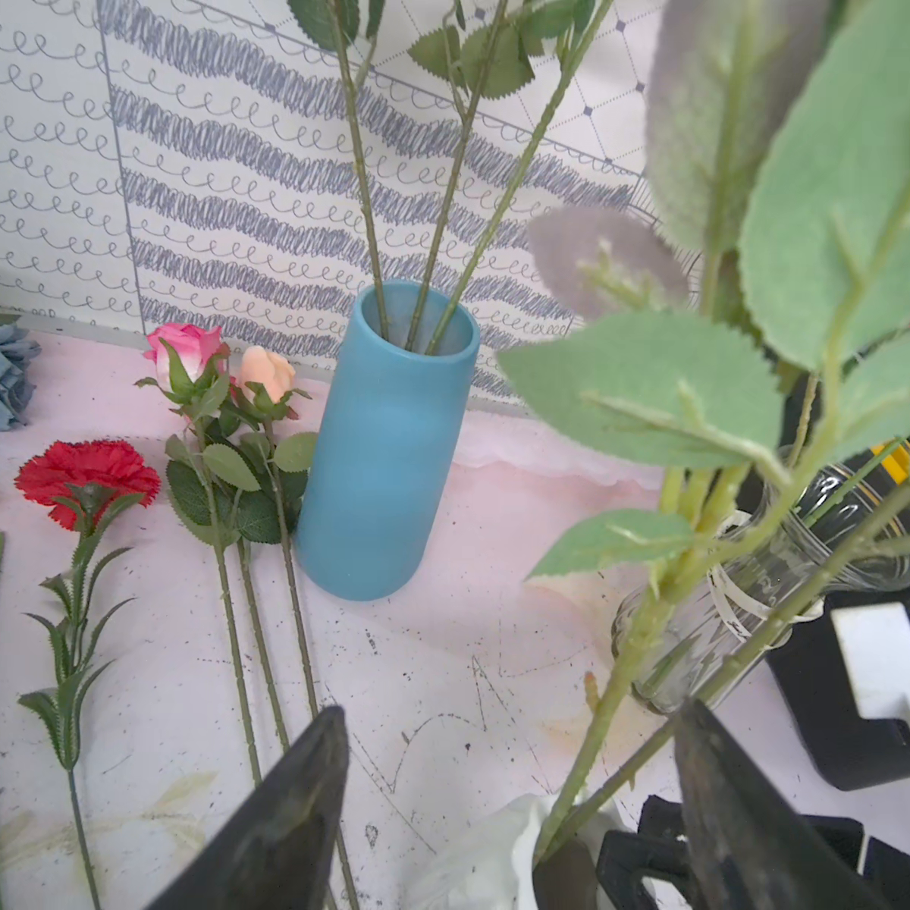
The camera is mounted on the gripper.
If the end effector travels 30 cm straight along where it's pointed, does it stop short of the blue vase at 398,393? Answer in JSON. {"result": false}
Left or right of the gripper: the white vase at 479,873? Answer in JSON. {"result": "left"}
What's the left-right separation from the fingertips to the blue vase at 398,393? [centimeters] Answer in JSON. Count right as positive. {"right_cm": -5.9}
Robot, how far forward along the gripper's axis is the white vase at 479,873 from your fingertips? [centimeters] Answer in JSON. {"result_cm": 3.3}
